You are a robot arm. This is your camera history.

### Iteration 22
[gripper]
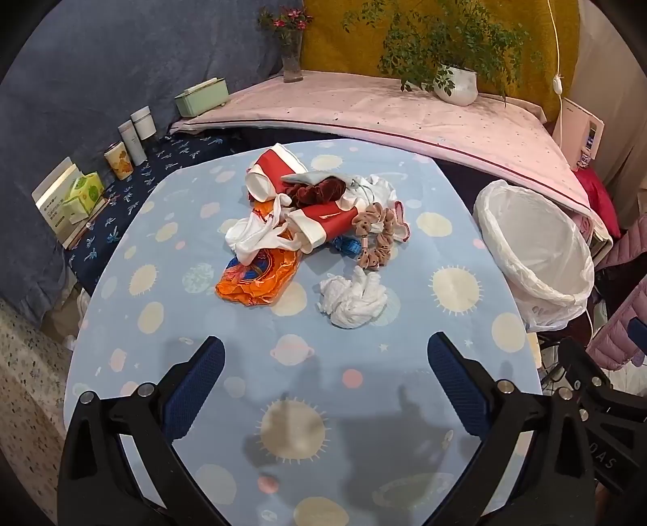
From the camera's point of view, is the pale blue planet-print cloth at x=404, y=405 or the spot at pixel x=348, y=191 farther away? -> the spot at pixel x=348, y=191
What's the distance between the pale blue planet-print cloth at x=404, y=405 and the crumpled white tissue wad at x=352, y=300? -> about 115 mm

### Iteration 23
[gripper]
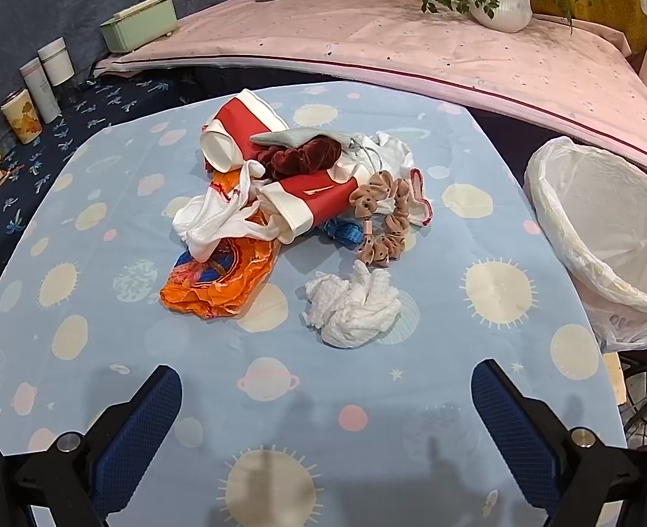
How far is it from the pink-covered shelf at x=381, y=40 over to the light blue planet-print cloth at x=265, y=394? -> about 613 mm
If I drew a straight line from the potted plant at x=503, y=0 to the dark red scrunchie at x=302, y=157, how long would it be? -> about 701 mm
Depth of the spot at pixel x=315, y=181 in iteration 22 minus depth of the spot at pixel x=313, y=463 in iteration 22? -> about 132 mm

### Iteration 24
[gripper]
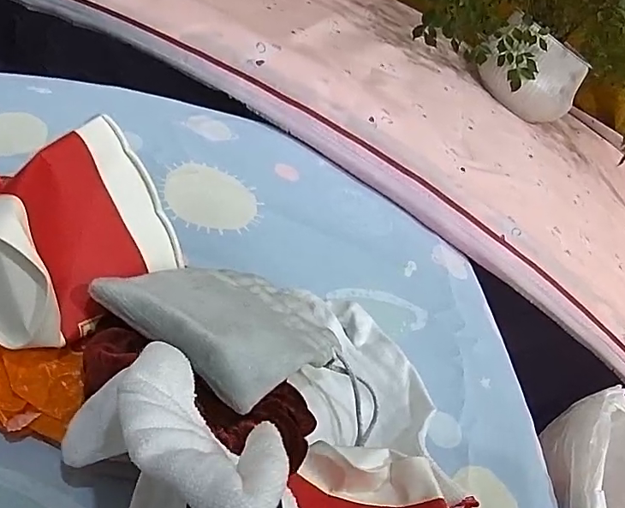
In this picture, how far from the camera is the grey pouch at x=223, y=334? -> about 172 mm
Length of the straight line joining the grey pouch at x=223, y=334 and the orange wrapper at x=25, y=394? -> about 80 mm
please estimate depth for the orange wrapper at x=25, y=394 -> about 169 mm
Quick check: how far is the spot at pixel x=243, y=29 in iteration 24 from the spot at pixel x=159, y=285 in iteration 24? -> about 323 mm

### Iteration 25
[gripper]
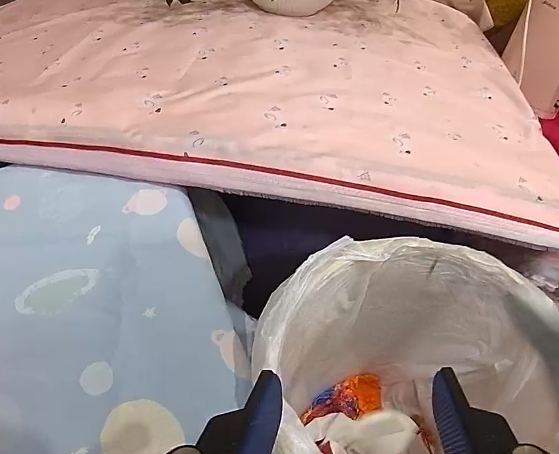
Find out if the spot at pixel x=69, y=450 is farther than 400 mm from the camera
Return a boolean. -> false

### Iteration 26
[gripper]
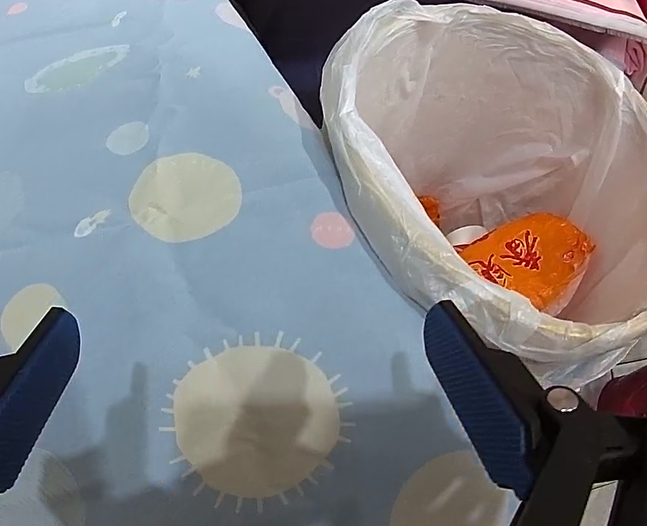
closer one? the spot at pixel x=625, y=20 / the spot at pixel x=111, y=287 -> the spot at pixel x=111, y=287
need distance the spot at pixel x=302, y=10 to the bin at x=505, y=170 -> about 234 mm
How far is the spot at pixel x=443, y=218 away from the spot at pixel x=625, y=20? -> about 274 mm
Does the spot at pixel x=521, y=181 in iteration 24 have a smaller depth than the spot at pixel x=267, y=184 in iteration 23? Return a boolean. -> false
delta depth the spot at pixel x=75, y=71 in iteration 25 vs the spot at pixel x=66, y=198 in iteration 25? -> about 100 mm
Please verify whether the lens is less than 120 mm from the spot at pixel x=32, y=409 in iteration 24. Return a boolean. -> false
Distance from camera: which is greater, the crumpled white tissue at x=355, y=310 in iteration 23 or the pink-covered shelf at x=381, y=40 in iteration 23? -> the pink-covered shelf
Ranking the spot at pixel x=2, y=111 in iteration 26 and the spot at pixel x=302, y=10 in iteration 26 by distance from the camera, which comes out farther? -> the spot at pixel x=302, y=10 in iteration 26
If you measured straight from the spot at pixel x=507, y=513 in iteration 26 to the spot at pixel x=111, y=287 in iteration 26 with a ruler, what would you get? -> about 191 mm
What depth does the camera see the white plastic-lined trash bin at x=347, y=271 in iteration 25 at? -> about 302 mm
